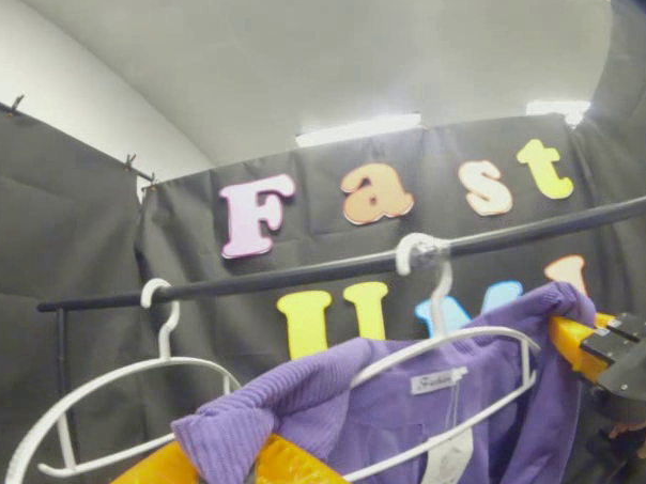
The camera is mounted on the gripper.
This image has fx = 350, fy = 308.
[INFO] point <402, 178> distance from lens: 1.16m
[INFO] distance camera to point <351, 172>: 1.20m
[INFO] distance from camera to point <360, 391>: 0.23m
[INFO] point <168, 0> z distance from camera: 1.45m
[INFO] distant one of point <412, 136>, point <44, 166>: point <412, 136>
